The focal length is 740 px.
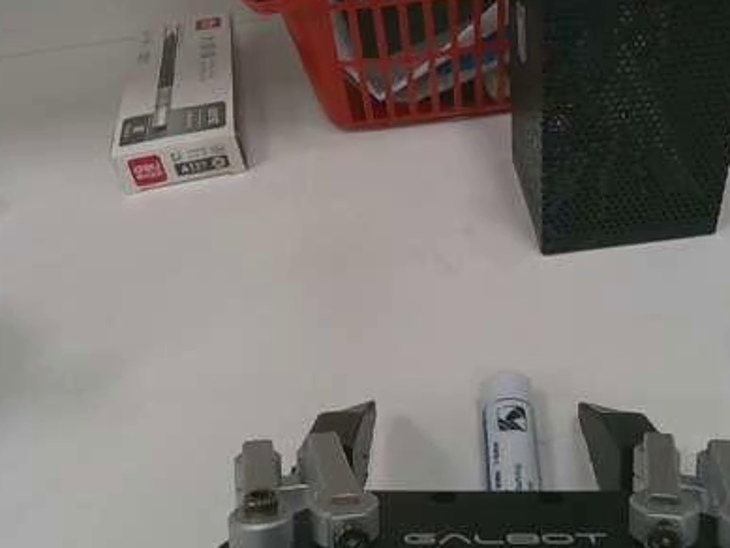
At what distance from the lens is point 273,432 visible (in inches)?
9.67

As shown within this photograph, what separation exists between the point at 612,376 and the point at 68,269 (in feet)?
0.75

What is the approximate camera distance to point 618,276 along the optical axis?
27.3cm

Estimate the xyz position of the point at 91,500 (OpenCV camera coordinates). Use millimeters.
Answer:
(-84, 70, 237)

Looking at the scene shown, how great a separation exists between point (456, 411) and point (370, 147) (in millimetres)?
167

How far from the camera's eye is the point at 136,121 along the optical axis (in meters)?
0.37

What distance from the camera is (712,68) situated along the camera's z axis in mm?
235

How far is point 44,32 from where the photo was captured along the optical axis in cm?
49.9

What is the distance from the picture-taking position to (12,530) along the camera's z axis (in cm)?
23.4

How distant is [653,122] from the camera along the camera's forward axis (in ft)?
0.81

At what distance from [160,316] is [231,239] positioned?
4.8cm

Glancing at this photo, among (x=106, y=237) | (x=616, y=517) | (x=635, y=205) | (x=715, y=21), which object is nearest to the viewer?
(x=616, y=517)

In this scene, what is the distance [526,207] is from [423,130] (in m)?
0.08

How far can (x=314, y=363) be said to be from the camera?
0.27 metres

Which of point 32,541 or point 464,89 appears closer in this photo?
point 32,541

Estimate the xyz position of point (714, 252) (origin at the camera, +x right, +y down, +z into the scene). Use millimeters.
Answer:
(136, -8, 274)

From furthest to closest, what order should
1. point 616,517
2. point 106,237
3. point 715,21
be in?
point 106,237, point 715,21, point 616,517

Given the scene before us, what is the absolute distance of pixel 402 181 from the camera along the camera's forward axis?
33.8 cm

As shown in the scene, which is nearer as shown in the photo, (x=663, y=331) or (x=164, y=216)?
(x=663, y=331)

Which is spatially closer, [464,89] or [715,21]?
[715,21]

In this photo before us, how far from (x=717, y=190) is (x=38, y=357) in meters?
0.27

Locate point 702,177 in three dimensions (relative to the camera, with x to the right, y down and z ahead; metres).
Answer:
(0.127, -0.036, 0.264)

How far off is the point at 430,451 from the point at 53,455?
12.4 cm
